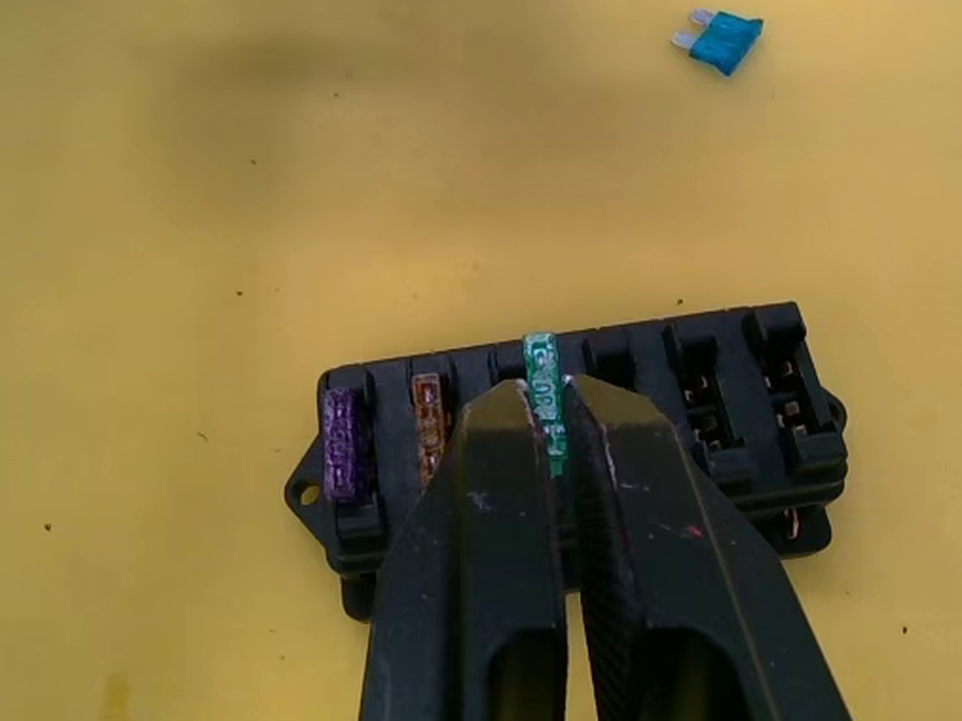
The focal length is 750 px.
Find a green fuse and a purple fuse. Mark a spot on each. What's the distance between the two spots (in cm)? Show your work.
Green fuse: pixel (539, 346), depth ≈ 12.3 cm
Purple fuse: pixel (344, 431), depth ≈ 13.4 cm
Difference in the image plane ≈ 3.8 cm
Depth difference = 13.4 - 12.3 = 1.1 cm
Total distance = √(difference in the image plane² + depth difference²) = √(3.8² + 1.1²) = 4.0 cm
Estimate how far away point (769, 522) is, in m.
0.14
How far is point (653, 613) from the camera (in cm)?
6.0
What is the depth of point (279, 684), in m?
0.14
